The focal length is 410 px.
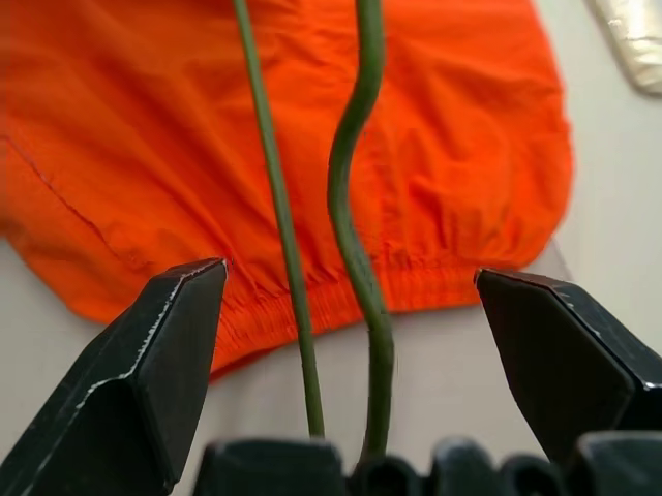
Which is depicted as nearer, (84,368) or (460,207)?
(84,368)

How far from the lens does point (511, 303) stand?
0.085 m

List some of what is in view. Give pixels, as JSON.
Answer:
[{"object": "waistband", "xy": [414, 280]}]

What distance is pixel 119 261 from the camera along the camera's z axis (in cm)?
15.1

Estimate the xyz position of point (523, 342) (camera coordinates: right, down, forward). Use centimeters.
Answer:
(3.9, 1.9, 8.0)

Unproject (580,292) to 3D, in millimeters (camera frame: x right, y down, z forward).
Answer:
(44, 8, 71)

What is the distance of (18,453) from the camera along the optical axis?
0.050 meters

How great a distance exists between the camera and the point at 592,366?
0.205 ft

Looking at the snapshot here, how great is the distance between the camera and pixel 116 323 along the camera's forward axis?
0.064 m

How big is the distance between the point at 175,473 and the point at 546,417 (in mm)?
65

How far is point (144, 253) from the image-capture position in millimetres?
154

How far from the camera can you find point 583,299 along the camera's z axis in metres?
0.069

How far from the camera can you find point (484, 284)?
9.6 cm

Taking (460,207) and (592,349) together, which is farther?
(460,207)

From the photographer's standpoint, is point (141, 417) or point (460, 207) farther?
point (460, 207)

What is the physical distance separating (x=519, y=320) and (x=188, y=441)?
0.219 feet

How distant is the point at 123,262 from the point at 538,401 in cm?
14.0
